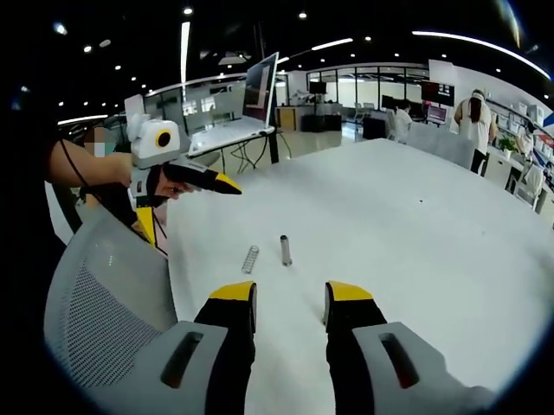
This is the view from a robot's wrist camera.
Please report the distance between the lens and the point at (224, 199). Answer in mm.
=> 492 mm.
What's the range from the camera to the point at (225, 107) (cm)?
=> 458.0 cm.
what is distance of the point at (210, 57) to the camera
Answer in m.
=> 3.685 m.
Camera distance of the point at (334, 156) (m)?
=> 0.731 m.
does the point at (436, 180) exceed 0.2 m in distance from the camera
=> Yes.
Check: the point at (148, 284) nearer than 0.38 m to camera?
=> Yes.
